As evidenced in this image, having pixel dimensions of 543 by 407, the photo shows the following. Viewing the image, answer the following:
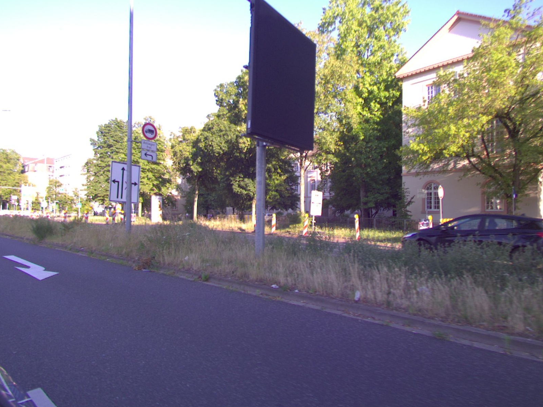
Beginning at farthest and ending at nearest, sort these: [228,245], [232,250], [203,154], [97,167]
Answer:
[97,167], [203,154], [228,245], [232,250]

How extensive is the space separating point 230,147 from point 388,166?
58.6 ft

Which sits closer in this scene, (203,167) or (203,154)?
(203,154)

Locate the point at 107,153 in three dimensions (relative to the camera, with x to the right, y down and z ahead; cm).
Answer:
(-2688, -790, 5538)

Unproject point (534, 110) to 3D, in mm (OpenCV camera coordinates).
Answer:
(12076, -4160, 15822)

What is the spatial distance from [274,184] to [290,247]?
2904 cm

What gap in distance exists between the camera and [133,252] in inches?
368

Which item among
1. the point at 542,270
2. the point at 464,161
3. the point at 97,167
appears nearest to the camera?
the point at 542,270

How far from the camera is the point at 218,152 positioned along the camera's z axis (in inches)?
1045

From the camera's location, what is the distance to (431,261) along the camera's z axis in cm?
612

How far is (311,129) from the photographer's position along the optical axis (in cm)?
850

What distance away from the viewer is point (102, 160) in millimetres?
54984

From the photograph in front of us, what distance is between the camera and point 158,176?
47.7 m

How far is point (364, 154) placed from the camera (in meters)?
29.1

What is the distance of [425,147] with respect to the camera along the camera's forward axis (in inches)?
702

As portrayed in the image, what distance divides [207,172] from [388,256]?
1246 inches

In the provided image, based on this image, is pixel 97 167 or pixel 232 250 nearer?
pixel 232 250

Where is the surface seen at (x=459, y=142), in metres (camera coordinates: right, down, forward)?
(11.14, -3.48, 20.32)

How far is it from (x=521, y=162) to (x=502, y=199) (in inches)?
156

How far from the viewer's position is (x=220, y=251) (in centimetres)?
899

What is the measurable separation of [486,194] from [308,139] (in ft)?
55.6

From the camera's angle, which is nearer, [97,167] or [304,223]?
[304,223]

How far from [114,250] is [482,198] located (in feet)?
76.9
